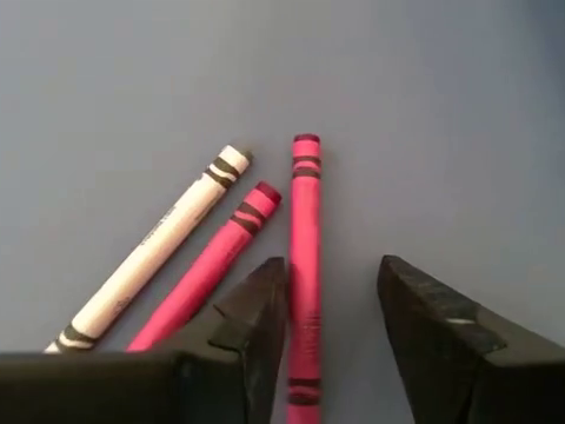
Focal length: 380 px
Q1. Which gripper side, left or right, should face the pink crayon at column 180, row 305 for a sideways push, as the camera sees it?
A1. left

Q2. Suppose the robot wants the pink crayon dead centre in its view. Should it rotate the camera right or left?
A2. left

